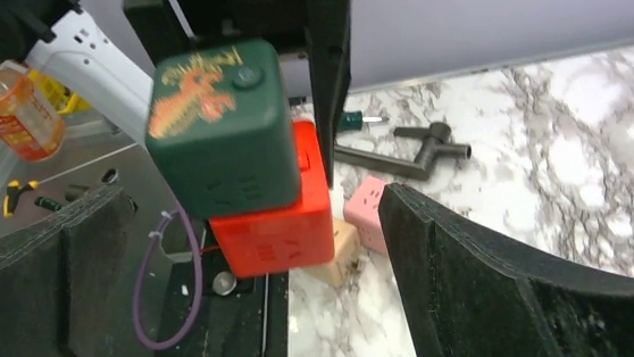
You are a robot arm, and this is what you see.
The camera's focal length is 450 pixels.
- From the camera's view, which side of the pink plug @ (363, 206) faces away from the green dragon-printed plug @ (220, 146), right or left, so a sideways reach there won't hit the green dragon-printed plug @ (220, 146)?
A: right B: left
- A
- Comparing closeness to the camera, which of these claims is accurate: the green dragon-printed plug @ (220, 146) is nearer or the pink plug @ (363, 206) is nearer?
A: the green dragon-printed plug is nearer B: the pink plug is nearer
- A
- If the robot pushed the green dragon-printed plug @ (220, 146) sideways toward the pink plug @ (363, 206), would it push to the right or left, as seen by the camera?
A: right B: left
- A
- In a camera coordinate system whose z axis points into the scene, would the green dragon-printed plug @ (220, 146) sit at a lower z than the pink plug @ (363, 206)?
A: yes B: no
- A
